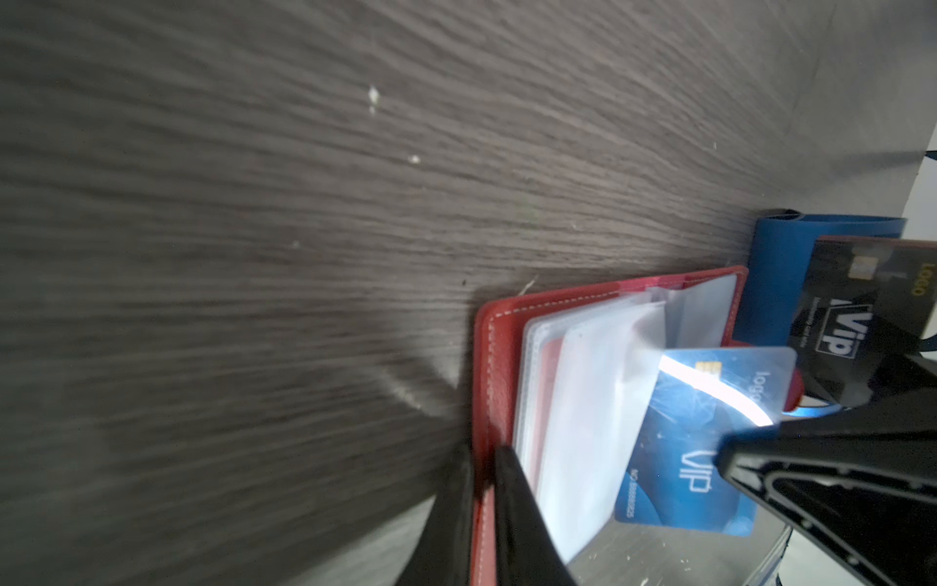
Prompt: If this photo were mirrored horizontally, would the dark credit card @ (x=862, y=300) appear to the left or right of the light blue credit card @ (x=694, y=457)?
Response: left

Prompt: A box must be placed so both the light blue credit card @ (x=694, y=457) and the dark credit card @ (x=862, y=300) are to its left in the image. Which one should it sit just beside, the dark credit card @ (x=862, y=300) or the light blue credit card @ (x=694, y=457)?
Response: the dark credit card

